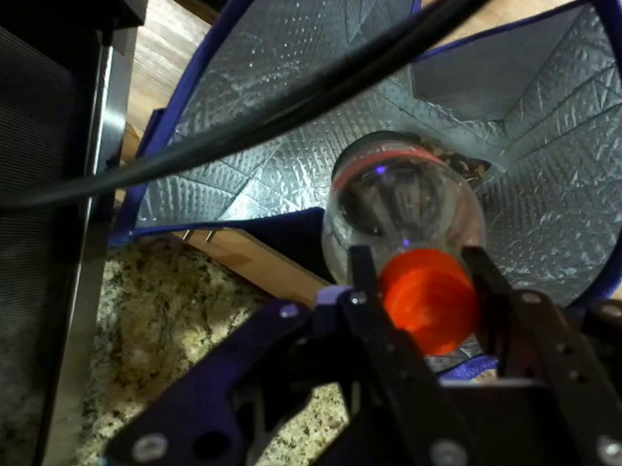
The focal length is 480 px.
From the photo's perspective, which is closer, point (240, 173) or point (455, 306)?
point (455, 306)

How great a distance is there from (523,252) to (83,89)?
14.72 inches

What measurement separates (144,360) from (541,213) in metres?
0.38

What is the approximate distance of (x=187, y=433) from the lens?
0.08 meters

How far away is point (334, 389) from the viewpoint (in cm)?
44.5

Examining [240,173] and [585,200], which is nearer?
[585,200]

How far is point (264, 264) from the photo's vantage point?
44.9 cm

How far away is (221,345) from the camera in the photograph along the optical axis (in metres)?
0.11

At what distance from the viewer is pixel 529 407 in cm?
8.9

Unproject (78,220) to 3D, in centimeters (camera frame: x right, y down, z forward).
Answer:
(-18.5, -1.0, 38.9)

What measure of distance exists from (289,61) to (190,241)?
18.8 cm

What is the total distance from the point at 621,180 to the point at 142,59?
1.353 ft

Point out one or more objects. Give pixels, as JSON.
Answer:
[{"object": "bottle", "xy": [402, 207]}]

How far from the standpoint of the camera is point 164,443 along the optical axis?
0.08 metres

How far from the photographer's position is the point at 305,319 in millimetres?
120

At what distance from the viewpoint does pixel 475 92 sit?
49.3cm

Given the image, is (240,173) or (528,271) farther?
(240,173)

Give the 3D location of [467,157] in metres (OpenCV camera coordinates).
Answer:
(0.193, -0.093, 0.578)
